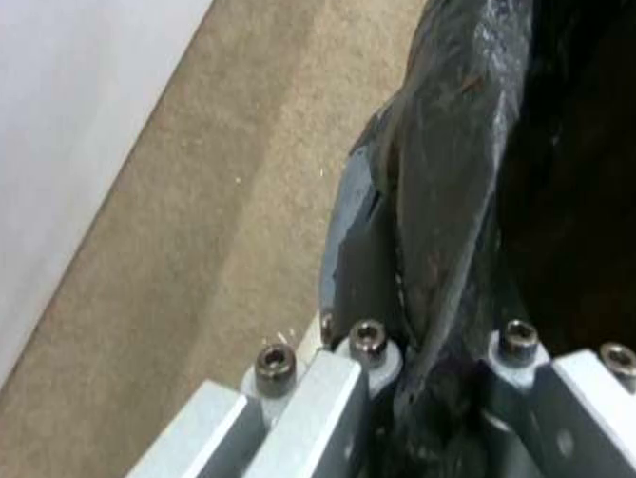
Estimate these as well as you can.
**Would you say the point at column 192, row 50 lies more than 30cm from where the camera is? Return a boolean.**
true

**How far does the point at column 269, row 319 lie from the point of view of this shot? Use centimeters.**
~53.0cm

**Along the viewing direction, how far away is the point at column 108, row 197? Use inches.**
~21.8in

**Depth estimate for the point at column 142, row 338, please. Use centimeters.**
~50.5cm

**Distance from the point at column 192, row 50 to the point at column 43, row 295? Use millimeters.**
~296mm

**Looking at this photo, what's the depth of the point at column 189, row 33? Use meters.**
~0.634m

